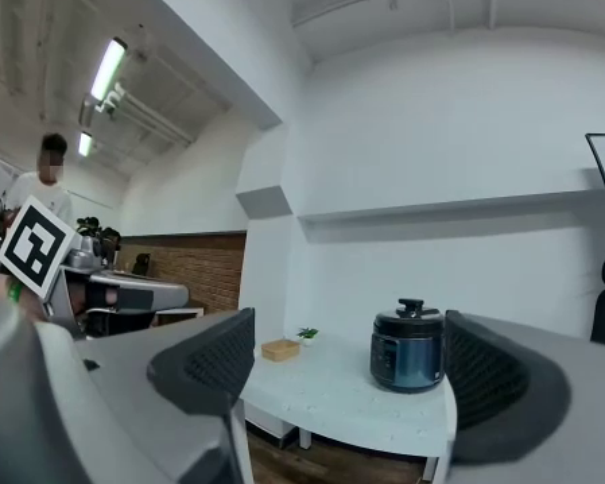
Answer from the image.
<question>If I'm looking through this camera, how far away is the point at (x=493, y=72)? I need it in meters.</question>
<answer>The z-distance from the camera to the point at (x=493, y=72) is 0.64 metres.</answer>
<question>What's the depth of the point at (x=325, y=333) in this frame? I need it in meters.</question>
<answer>In camera coordinates, the point at (x=325, y=333) has a depth of 1.18 metres.</answer>
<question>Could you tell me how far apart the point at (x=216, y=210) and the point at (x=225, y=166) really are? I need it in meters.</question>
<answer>Measured in 3D, the distance from the point at (x=216, y=210) to the point at (x=225, y=166) is 0.46 metres.</answer>
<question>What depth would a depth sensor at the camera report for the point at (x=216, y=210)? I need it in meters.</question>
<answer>The z-distance from the camera to the point at (x=216, y=210) is 1.81 metres.</answer>
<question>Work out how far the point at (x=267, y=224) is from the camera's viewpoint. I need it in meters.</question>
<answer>The scene depth at the point at (x=267, y=224) is 1.34 metres.</answer>
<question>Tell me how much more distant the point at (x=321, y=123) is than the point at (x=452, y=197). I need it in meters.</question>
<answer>With the point at (x=452, y=197) set to zero depth, the point at (x=321, y=123) sits at 0.54 metres.</answer>
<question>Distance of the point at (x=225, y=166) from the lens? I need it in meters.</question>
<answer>The image puts the point at (x=225, y=166) at a depth of 1.91 metres.</answer>
